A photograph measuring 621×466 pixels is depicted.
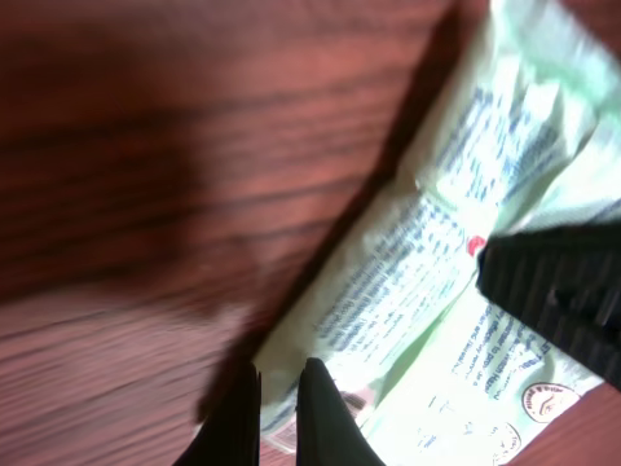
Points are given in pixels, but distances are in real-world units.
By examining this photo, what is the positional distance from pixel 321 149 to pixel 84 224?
0.05 metres

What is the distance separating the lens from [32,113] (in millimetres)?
71

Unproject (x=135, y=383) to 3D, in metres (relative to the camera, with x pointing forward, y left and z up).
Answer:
(0.101, 0.044, -0.038)

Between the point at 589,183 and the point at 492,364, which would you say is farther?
the point at 492,364

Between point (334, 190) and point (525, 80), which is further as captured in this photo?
point (334, 190)

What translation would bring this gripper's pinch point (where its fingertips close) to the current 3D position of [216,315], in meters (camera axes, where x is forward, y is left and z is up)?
(0.009, 0.014, 0.013)

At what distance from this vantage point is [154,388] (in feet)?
0.34

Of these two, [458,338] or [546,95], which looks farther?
[458,338]

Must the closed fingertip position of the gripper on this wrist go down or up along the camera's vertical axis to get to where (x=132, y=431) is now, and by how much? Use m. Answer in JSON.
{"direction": "down", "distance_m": 0.019}

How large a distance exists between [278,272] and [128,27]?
6.3 centimetres

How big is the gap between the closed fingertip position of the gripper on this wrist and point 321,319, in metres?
0.02

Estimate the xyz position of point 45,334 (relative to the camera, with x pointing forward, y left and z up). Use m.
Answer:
(0.087, 0.058, -0.022)

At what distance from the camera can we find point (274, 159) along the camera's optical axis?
0.09 m

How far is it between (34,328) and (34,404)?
0.069ft

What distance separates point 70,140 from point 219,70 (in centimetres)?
3.2

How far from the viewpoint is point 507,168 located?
91 mm

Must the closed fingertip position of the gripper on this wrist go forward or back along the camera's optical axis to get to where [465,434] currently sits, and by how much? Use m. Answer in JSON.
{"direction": "forward", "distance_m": 0.032}

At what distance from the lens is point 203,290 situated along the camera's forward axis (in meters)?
0.10

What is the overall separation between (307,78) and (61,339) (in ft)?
0.26

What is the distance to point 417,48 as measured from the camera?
99 mm

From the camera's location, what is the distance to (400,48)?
0.318ft

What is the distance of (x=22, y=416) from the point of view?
92mm

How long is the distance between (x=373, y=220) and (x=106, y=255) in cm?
6.2

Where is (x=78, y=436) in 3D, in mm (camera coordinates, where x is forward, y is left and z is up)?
(100, 59, -51)

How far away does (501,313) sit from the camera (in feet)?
0.36
